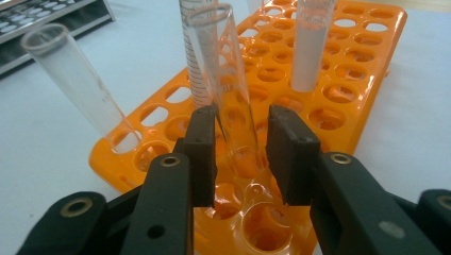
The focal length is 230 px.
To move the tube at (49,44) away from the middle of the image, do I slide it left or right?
left

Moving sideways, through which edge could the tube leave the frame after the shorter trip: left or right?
left

